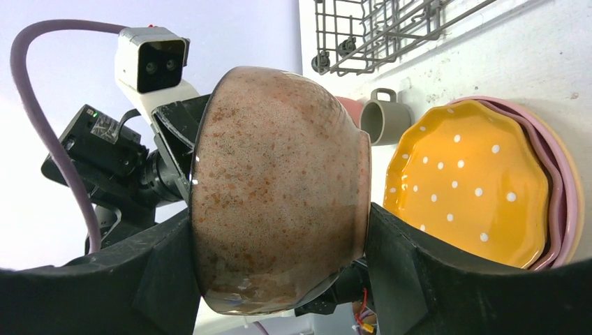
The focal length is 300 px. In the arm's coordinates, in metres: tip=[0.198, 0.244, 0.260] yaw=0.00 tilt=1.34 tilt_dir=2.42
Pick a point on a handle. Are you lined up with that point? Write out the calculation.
Handle: pixel (387, 91)
Where the gripper would land if lowered straight down: (564, 178)
Offset right in the image ≈ -0.254 m
Offset up in the image ≈ 0.077 m
Image right, in the arm's axes = (cos(yaw), sin(yaw)) = (cos(0.00), sin(0.00)) = (1.000, 0.000)
Image up, in the arm's axes = (-sin(yaw), cos(yaw)) = (0.000, 1.000)
Move = offset right * image right + offset up * image up = -0.254 * (1.000, 0.000) + 0.077 * (0.000, 1.000) = (-0.254, 0.077) m
Goal = tip + move = (0.198, 0.244) + (-0.254, 0.077) = (-0.056, 0.321) m
Length of the move = sqrt((-0.254)^2 + 0.077^2) = 0.265 m
Lined up (within 0.02 m)? 0.265 >= 0.02, so no
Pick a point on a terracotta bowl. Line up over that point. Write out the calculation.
Terracotta bowl: pixel (280, 176)
Where the gripper would land if lowered straight down: (564, 178)
Offset right in the image ≈ 0.036 m, ignoring height (the point only appears left of the landing spot because of the viewpoint)
Offset up in the image ≈ 0.022 m
Image right, in the arm's axes = (cos(yaw), sin(yaw)) = (cos(0.00), sin(0.00)) = (1.000, 0.000)
Image up, in the arm's axes = (-sin(yaw), cos(yaw)) = (0.000, 1.000)
Move = offset right * image right + offset up * image up = 0.036 * (1.000, 0.000) + 0.022 * (0.000, 1.000) = (0.036, 0.022) m
Goal = tip + move = (0.198, 0.244) + (0.036, 0.022) = (0.234, 0.266) m
Length of the move = sqrt(0.036^2 + 0.022^2) = 0.042 m
Lined up already (within 0.02 m)? 0.042 >= 0.02, so no
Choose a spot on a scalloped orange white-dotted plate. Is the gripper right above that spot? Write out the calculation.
Scalloped orange white-dotted plate: pixel (467, 190)
Where the gripper would land if lowered straight down: (564, 178)
Offset right in the image ≈ -0.078 m
Offset up in the image ≈ -0.028 m
Image right, in the arm's axes = (cos(yaw), sin(yaw)) = (cos(0.00), sin(0.00)) = (1.000, 0.000)
Image up, in the arm's axes = (-sin(yaw), cos(yaw)) = (0.000, 1.000)
Move = offset right * image right + offset up * image up = -0.078 * (1.000, 0.000) + (-0.028) * (0.000, 1.000) = (-0.078, -0.028) m
Goal = tip + move = (0.198, 0.244) + (-0.078, -0.028) = (0.120, 0.216) m
Length of the move = sqrt((-0.078)^2 + (-0.028)^2) = 0.083 m
Lined up (within 0.02 m)? 0.083 >= 0.02, so no
